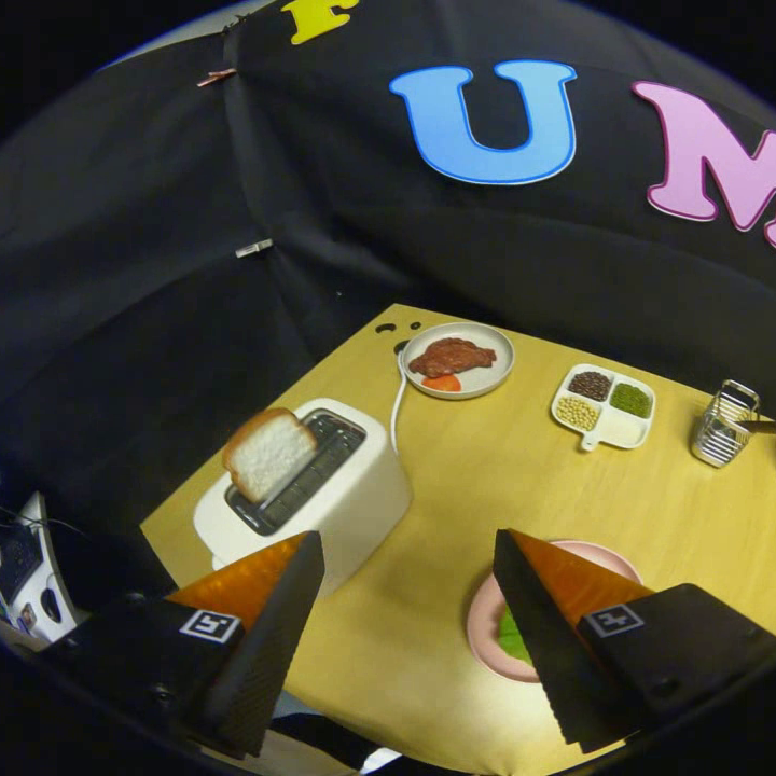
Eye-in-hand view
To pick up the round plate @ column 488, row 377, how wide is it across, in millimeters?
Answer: About 207 millimeters across.
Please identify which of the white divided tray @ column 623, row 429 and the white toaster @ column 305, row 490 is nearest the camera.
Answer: Going with the white toaster.
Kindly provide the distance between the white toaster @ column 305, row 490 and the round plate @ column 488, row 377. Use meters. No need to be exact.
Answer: Just about 0.40 meters.
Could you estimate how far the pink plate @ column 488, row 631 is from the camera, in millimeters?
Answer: That's 291 millimeters.
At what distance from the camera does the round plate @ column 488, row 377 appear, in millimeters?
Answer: I'd estimate 596 millimeters.
